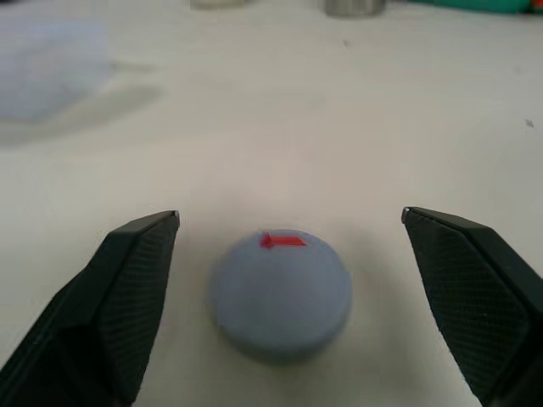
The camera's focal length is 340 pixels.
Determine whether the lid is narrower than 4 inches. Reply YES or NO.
YES.

